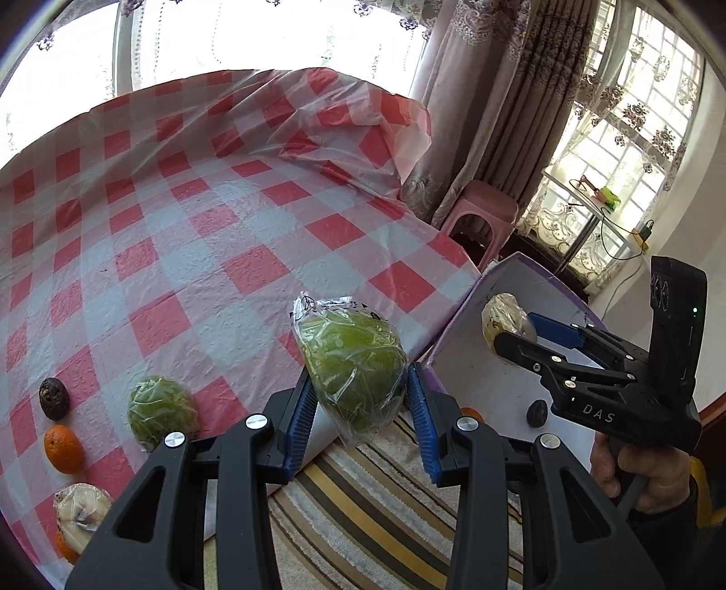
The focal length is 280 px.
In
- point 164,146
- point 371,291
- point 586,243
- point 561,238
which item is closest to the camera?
point 371,291

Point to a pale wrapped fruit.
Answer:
(82, 511)

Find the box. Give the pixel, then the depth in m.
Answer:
(499, 386), 0.365 m

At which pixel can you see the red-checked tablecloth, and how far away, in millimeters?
(204, 227), 296 millimeters

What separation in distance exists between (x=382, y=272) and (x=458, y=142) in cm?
93.9

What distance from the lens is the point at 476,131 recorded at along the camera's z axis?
895 millimetres

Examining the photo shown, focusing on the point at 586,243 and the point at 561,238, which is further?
the point at 561,238

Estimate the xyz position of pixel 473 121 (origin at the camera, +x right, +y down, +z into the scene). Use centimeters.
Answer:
(42.2, -69.6, 85.9)

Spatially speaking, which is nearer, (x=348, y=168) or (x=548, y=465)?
(x=548, y=465)

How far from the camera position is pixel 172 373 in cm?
18.3

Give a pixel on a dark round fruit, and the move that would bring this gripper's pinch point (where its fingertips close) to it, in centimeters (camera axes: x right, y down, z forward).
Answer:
[537,412], offset (24.4, 12.2, 18.9)

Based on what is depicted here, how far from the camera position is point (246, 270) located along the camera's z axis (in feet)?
0.874

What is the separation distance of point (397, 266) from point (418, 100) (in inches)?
36.68

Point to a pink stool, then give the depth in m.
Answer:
(481, 213), 1.092 m

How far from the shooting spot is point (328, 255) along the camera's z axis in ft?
0.995

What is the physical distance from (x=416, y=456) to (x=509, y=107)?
5.291 feet

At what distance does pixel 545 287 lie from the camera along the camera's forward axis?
1.307ft

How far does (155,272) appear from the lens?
0.784 ft

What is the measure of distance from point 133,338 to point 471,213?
1.224 m

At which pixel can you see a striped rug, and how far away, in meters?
(363, 513), 0.144 meters

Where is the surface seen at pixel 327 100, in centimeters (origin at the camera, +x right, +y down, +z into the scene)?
(-5.8, -31.2, 35.2)

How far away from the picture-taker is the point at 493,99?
29.07 inches

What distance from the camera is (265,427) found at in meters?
0.071
